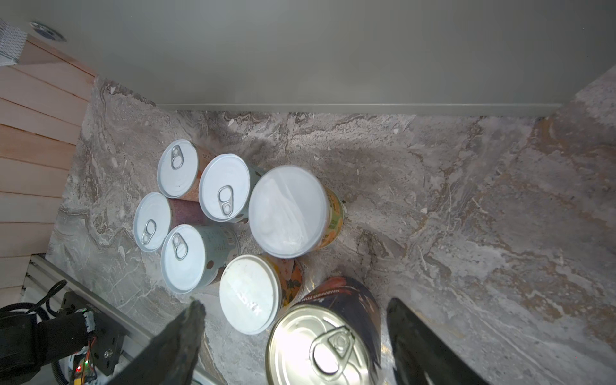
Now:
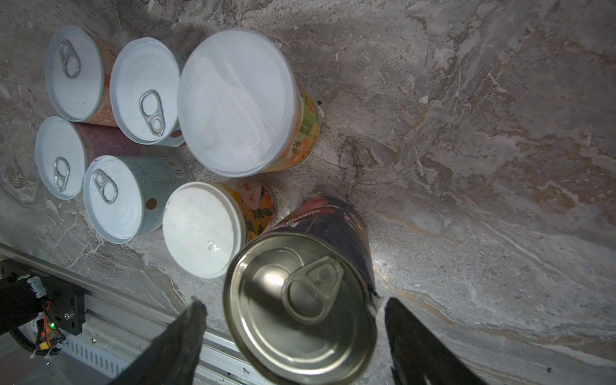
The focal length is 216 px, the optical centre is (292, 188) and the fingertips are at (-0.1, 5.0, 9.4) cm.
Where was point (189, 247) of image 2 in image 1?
[237, 306]
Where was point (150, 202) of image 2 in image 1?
[209, 263]
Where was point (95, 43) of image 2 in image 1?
[196, 150]
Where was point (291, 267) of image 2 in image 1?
[317, 332]
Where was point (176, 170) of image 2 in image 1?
[229, 238]
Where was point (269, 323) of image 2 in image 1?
[296, 376]
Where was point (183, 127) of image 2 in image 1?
[250, 218]
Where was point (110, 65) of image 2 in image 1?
[204, 165]
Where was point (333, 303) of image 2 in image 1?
[345, 365]
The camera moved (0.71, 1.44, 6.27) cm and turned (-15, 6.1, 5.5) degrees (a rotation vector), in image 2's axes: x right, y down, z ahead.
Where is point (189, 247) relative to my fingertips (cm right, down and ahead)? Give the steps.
Same point in image 1: (237, 306)
Lens distortion: small
Without the rotation = (237, 306) rotated by (15, -6.1, -5.5) degrees = (227, 248)
Shift in x = 227 − 189 = 38 px
Pixels from centre = 227 − 292 = -65 px
Depth = (focal length × move right − pixels from centre × move ahead) ÷ shift = (216 × 0.71 − (-65) × 6.27) ÷ 38 = (153.36 − (-407.55)) ÷ 38 = 560.91 ÷ 38 = 14.8 cm
Right of the camera ≈ -7.1 cm
Down from the camera ≈ 3.8 cm
Offset = (right, down, depth) − fingertips = (-7.1, 3.8, 14.8) − (-0.1, 5.0, 9.4) = (-7.0, -1.2, 5.4) cm
Between the fingers? no
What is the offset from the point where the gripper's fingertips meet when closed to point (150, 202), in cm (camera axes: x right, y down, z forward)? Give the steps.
Same point in image 1: (209, 263)
Lens distortion: small
Without the rotation = (209, 263) rotated by (15, -6.1, -5.5) degrees = (192, 214)
Shift in x = 192 − 150 = 42 px
Pixels from centre = 192 − 292 = -100 px
Depth = (focal length × move right − pixels from centre × move ahead) ÷ shift = (216 × 0.71 − (-100) × 6.27) ÷ 42 = (153.36 − (-627)) ÷ 42 = 780.36 ÷ 42 = 18.6 cm
Right of the camera = (x − centre x) × depth ÷ focal length = (150 − 292) × 18.6 ÷ 216 = -12.2 cm
Down from the camera = (y − centre y) × depth ÷ focal length = (202 − 188) × 18.6 ÷ 216 = 1.2 cm
Offset = (right, down, depth) − fingertips = (-12.2, 1.2, 18.6) − (-0.1, 5.0, 9.4) = (-12.1, -3.8, 9.2) cm
Between the fingers? no
